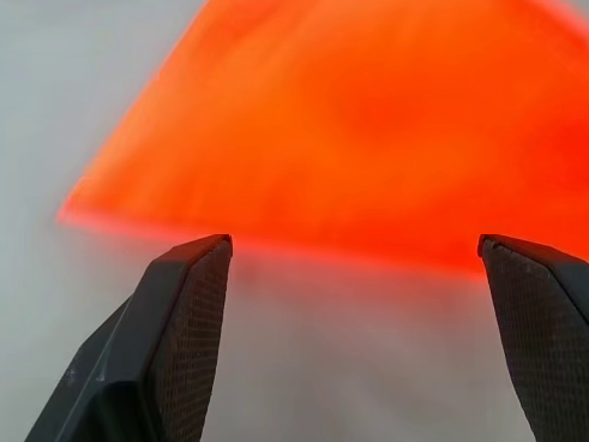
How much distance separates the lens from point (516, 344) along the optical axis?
0.278 ft

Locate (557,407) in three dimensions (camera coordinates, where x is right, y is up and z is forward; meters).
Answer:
(0.040, -0.028, 0.070)

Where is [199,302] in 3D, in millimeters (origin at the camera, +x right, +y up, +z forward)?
(-15, -13, 79)

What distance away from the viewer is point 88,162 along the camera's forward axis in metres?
0.16

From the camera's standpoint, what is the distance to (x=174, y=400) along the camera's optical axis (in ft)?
0.22

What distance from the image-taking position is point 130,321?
0.07m

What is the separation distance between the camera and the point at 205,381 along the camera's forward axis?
7.9 cm

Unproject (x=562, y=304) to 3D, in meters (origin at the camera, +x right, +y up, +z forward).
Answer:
(0.040, -0.013, 0.070)

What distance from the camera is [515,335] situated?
85 millimetres

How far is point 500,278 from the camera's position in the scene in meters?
0.09

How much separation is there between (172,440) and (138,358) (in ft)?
0.04

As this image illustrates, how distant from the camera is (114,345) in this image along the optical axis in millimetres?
63

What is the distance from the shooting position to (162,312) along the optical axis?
2.66 inches

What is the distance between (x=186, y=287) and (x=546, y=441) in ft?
0.20

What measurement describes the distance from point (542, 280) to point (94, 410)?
68 millimetres
